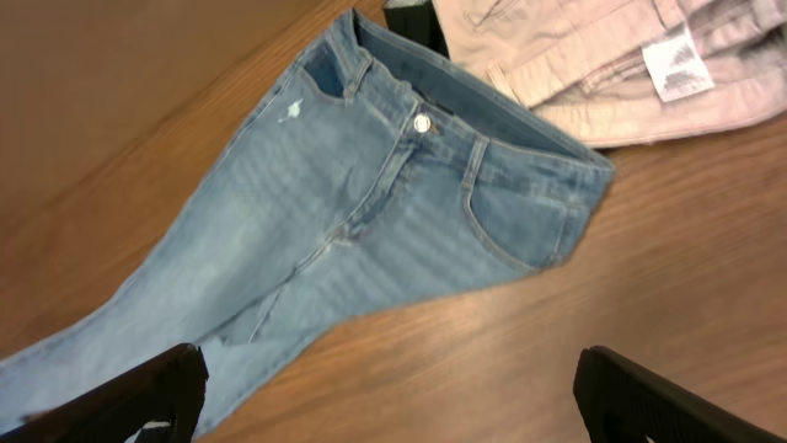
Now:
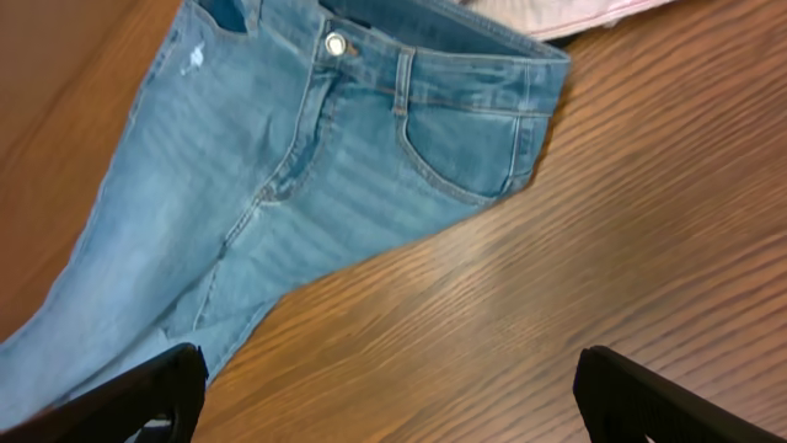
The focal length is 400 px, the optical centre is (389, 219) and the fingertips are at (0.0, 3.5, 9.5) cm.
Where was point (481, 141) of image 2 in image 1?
[533, 220]
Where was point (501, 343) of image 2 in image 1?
[527, 394]
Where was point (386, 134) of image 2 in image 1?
[452, 201]
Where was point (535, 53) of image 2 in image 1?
[586, 158]
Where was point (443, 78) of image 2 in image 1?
[509, 165]
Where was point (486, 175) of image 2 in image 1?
[533, 248]
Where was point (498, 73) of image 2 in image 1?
[555, 169]
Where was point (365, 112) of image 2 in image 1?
[437, 180]
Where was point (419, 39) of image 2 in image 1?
[494, 132]
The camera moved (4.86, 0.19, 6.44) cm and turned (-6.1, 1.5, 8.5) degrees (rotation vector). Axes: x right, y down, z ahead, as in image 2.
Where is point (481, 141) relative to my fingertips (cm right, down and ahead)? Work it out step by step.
In image 1: (533, 220)
Lens distortion: small
Corrected for the turn = (533, 220) rotated by (6.1, -1.5, -8.5) degrees = (518, 157)
Parallax in x = 518 - 481 = 37 px
Pixels from centre = 518 - 389 = 129 px
Depth = (focal length · move right - pixels from centre · move ahead) / parallax = (400 · 4.86 - 129 · 6.44) / 37 = (1944 - 830.76) / 37 = 1113.24 / 37 = 30.1 cm
Right of the camera = (x - centre x) · depth / focal length = (481 - 389) · 30.1 / 400 = 6.9 cm
Down from the camera = (y - centre y) · depth / focal length = (141 - 219) · 30.1 / 400 = -5.9 cm
From the fingertips = (right, down, depth) - fingertips = (6.9, -5.9, 30.1) - (0.0, 3.5, 9.5) = (6.9, -9.4, 20.6) cm
Between the fingers? no
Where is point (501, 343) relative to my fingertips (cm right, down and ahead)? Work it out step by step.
In image 1: (527, 394)
Lens distortion: small
Corrected for the turn = (527, 394) rotated by (6.1, -1.5, -8.5) degrees = (531, 324)
Parallax in x = 531 - 501 = 30 px
Pixels from centre = 531 - 389 = 142 px
Depth = (focal length · move right - pixels from centre · move ahead) / parallax = (400 · 4.86 - 142 · 6.44) / 30 = (1944 - 914.48) / 30 = 1029.52 / 30 = 34.3 cm
Right of the camera = (x - centre x) · depth / focal length = (501 - 389) · 34.3 / 400 = 9.6 cm
Down from the camera = (y - centre y) · depth / focal length = (343 - 219) · 34.3 / 400 = 10.6 cm
From the fingertips = (right, down, depth) - fingertips = (9.6, 10.6, 34.3) - (0.0, 3.5, 9.5) = (9.6, 7.1, 24.8) cm
Between the fingers? no
